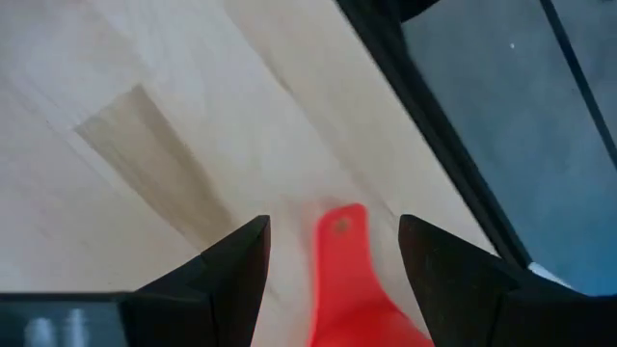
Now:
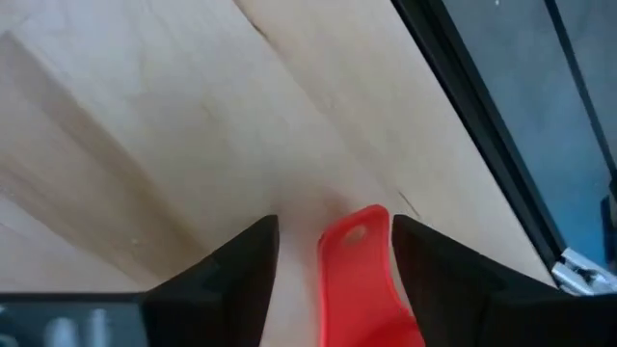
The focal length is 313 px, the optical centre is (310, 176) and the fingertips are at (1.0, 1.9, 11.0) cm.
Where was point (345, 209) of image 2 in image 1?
[333, 205]
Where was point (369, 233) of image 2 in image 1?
[352, 225]
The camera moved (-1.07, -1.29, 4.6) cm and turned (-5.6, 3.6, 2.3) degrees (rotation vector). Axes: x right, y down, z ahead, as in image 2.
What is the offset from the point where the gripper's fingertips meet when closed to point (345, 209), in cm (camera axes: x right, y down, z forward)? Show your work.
Match in image 1: (333, 205)
Lens distortion: small
With the camera's turn undone = (333, 205) rotated by (5.6, -3.6, -2.3) degrees = (314, 174)
Disparity in y = 174 - 209 = -35 px
Pixels from centre = 174 - 176 = -2 px
Depth = (focal length * move down - pixels from centre * move ahead) / disparity = (313 * (-1.29) - (-2) * 4.6) / (-35) = (-403.77 - (-9.2)) / (-35) = -394.57 / (-35) = 11.3 cm
Right of the camera = (x - centre x) * depth / focal length = (345 - 310) * 11.3 / 313 = 1.3 cm
Down from the camera = (y - centre y) * depth / focal length = (209 - 176) * 11.3 / 313 = 1.2 cm
From the fingertips = (right, down, depth) - fingertips = (1.3, 1.2, 11.3) - (1.0, 1.9, 11.0) = (0.3, -0.7, 0.3) cm
Would closing now pinch that exact spot? maybe
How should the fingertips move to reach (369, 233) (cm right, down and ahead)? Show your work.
Match in image 1: (352, 225)
Lens distortion: small
With the camera's turn undone = (352, 225) rotated by (5.6, -3.6, -2.3) degrees = (333, 193)
Disparity in y = 193 - 233 = -40 px
Pixels from centre = 193 - 176 = 17 px
Depth = (focal length * move down - pixels from centre * move ahead) / disparity = (313 * (-1.29) - 17 * 4.6) / (-40) = (-403.77 - 78.2) / (-40) = -481.97 / (-40) = 12.0 cm
Right of the camera = (x - centre x) * depth / focal length = (369 - 310) * 12.0 / 313 = 2.3 cm
Down from the camera = (y - centre y) * depth / focal length = (233 - 176) * 12.0 / 313 = 2.2 cm
From the fingertips = (right, down, depth) - fingertips = (2.3, 2.2, 12.0) - (1.0, 1.9, 11.0) = (1.3, 0.3, 1.0) cm
Would closing now pinch that exact spot? maybe
